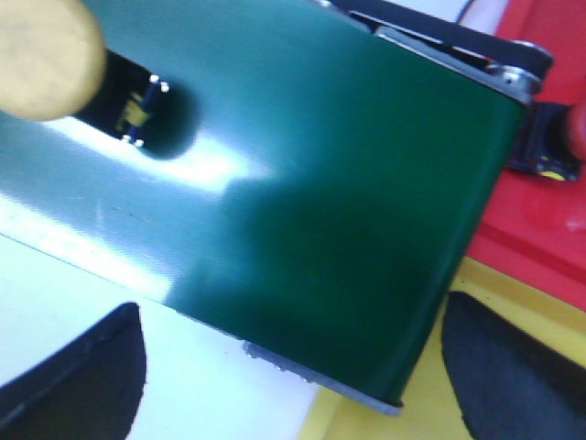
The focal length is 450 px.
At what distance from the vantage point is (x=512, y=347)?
0.085 metres

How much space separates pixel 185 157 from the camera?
0.650ft

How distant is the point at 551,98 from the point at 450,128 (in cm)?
11.5

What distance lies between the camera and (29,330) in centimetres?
26.9

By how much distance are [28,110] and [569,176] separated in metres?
0.243

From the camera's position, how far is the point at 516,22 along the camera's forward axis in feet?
0.797

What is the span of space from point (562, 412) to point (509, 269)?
0.636ft

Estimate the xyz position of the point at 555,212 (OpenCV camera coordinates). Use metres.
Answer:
(0.161, 0.002, 0.276)

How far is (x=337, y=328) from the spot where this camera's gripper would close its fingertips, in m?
0.092

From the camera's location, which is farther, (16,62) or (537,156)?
(537,156)

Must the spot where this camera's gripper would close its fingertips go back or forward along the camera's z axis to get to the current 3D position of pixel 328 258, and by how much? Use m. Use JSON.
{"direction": "forward", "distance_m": 0.086}

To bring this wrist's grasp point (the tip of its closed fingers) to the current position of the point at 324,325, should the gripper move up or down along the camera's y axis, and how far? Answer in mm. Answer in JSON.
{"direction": "down", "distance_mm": 21}

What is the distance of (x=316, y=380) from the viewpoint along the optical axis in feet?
0.674

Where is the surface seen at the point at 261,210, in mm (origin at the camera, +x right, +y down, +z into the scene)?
(-13, 0, 201)

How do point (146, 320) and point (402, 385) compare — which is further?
point (146, 320)

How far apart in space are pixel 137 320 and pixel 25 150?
0.125 meters

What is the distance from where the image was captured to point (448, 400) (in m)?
0.280

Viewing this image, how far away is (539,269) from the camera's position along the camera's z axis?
0.247 m

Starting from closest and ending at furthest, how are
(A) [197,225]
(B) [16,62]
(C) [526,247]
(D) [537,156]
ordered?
(B) [16,62], (A) [197,225], (D) [537,156], (C) [526,247]

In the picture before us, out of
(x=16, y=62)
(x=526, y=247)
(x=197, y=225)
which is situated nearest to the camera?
(x=16, y=62)

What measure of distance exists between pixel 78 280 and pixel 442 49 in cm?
23.6

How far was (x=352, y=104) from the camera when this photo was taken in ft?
0.657

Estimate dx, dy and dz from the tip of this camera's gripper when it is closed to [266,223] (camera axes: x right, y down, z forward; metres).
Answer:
(-0.013, -0.026, 0.085)

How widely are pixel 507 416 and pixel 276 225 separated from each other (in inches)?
5.04

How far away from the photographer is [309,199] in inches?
7.93

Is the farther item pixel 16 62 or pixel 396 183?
pixel 396 183

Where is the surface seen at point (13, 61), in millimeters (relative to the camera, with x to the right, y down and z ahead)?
(-75, -40, 124)
